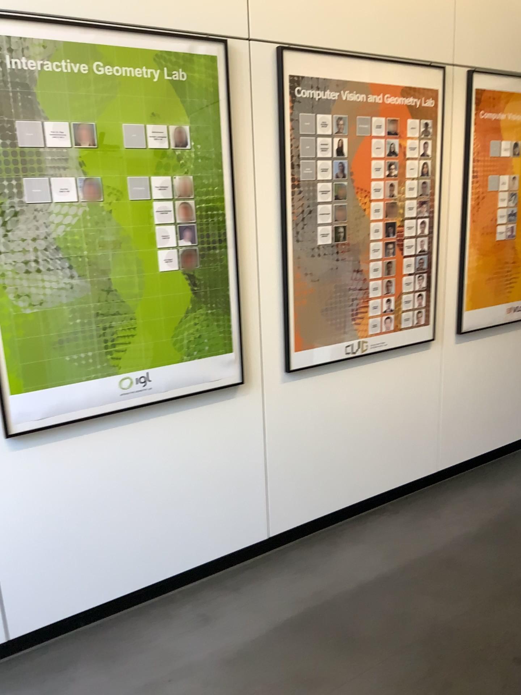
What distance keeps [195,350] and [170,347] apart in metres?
0.11

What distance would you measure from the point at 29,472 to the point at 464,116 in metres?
2.53

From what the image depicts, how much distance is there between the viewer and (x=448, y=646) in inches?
81.5

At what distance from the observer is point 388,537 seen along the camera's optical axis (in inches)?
108

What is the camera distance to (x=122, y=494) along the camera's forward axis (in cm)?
222

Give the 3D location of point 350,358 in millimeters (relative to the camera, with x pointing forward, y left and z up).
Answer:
(2738, -429, -88)

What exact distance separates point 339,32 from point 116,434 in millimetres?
1839

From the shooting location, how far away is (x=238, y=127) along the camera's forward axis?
7.21 feet

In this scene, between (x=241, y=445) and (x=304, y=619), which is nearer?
(x=304, y=619)

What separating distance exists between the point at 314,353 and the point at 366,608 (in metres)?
1.06

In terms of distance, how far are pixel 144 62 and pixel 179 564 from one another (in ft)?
6.36

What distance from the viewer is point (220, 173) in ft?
7.18

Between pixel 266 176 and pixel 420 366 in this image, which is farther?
pixel 420 366

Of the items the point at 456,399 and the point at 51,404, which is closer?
the point at 51,404

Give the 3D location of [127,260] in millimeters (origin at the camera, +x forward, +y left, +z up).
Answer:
(2035, 464, 279)

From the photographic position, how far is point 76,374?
201cm

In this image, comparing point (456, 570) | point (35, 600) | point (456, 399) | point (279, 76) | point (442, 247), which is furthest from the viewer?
point (456, 399)

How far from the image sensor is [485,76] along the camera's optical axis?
113 inches

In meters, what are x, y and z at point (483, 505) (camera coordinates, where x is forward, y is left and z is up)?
(2.99, -1.16, -0.85)

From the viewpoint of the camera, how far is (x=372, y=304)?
272cm

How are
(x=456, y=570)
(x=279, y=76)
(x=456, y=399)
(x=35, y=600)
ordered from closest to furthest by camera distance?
(x=35, y=600), (x=279, y=76), (x=456, y=570), (x=456, y=399)

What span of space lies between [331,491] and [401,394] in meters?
0.62

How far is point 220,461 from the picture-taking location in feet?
8.01
